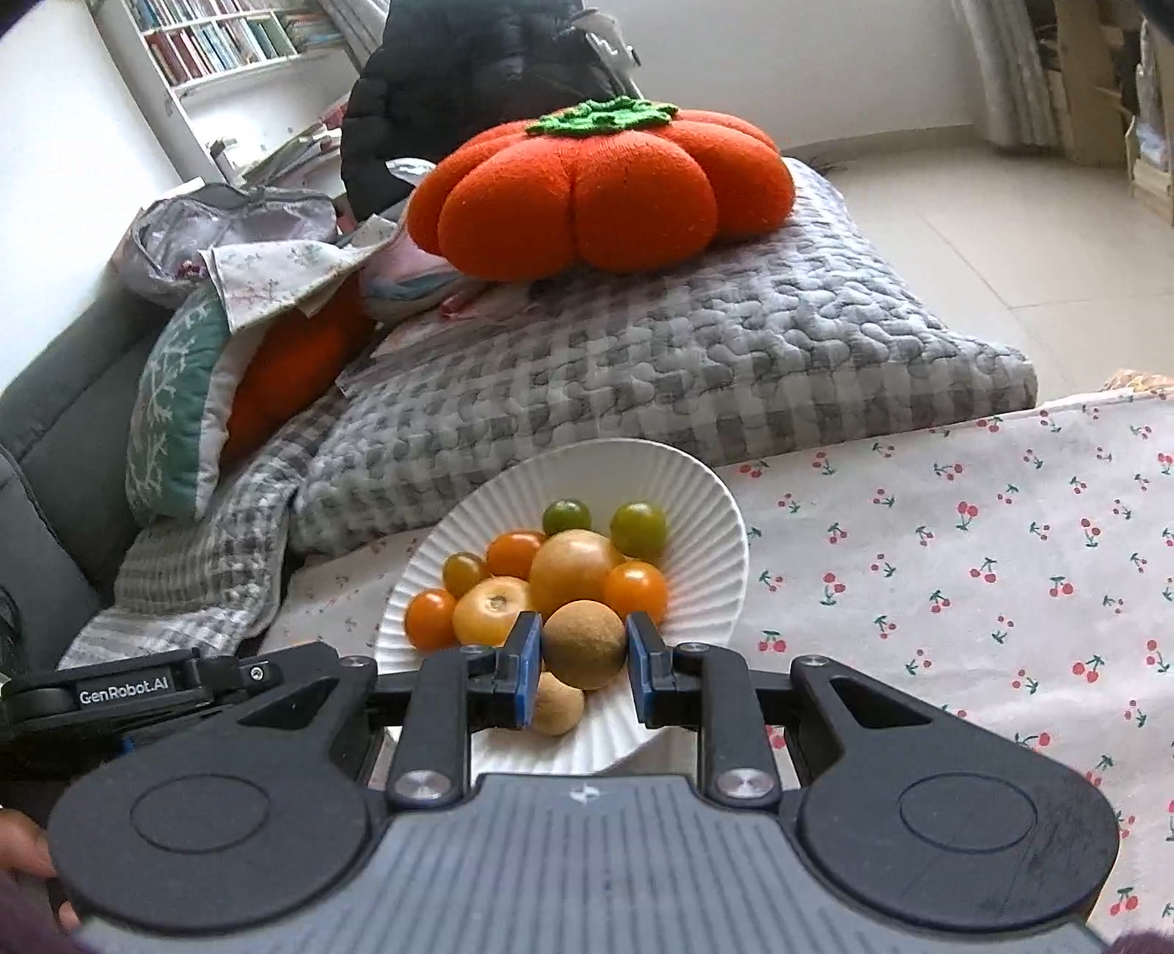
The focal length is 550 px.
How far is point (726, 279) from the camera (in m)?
0.360
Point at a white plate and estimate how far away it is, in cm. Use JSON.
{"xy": [706, 561], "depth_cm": 24.8}
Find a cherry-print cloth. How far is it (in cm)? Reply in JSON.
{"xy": [988, 568], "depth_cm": 21.1}
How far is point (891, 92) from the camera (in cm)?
140.3
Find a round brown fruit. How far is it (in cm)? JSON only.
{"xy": [572, 564], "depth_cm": 26.5}
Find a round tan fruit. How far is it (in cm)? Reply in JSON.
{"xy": [585, 643], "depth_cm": 12.9}
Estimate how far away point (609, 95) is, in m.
0.734
